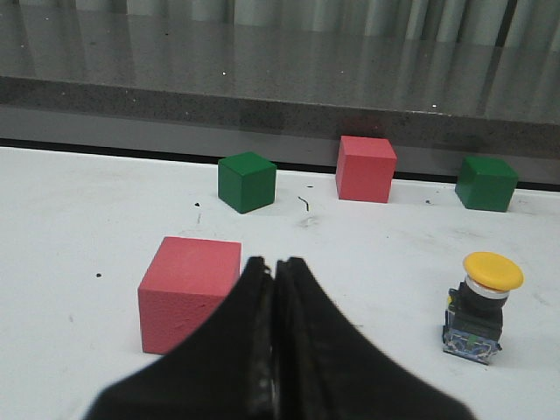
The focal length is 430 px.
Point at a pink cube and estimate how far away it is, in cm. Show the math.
Position in the image: (366, 164)
Edge pixels: (363, 201), (368, 137)
Apparent size = √((368 − 363)² + (201 − 137)²) = 64 px
True size ≈ 8.1 cm
Distance = focal length × true size / apparent size = 430 × 8.1 / 64 = 54.4 cm
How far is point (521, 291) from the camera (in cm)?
39.2
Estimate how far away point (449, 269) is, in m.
0.414
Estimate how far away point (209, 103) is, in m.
0.549
